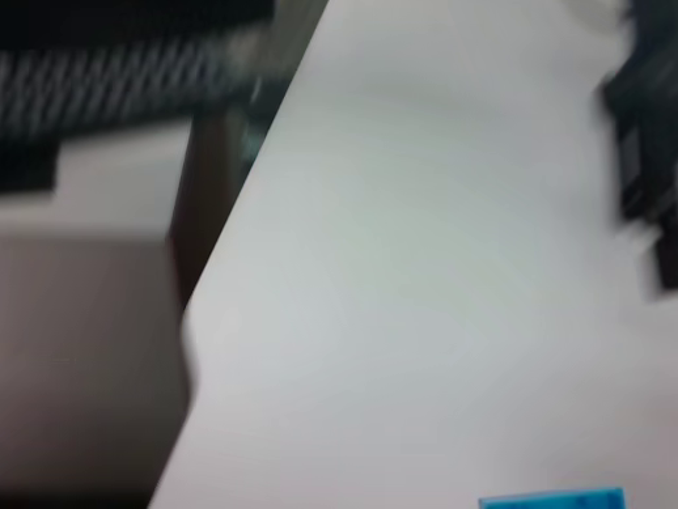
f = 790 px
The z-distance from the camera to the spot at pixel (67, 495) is 101.2 cm.
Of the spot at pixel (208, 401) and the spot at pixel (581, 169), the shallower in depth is the spot at pixel (208, 401).
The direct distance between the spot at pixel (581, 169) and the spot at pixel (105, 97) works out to 47.4 cm.
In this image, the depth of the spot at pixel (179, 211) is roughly 72.1 cm.
